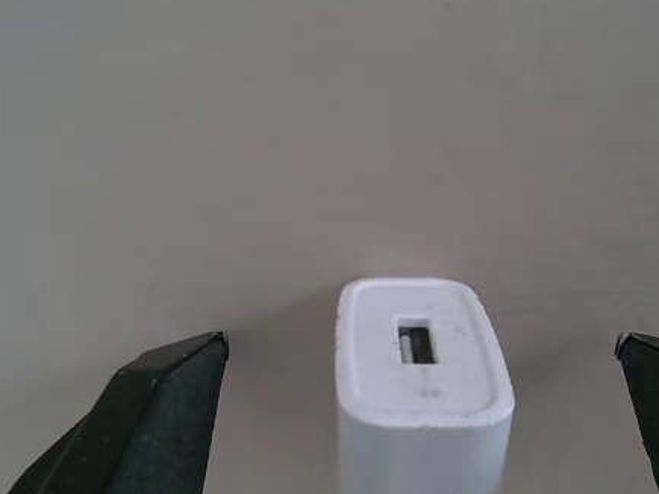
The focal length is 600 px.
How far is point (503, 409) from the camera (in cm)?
8.1
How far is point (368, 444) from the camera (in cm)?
7.9
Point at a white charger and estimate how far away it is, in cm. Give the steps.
Pixel: (423, 453)
Edges: (338, 462), (503, 462)
Apparent span = 503 - 338 = 165 px
Actual span ≈ 2.3 cm
Distance = focal length * actual span / apparent span = 600 * 2.3 / 165 = 8.4 cm
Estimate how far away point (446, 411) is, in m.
0.079
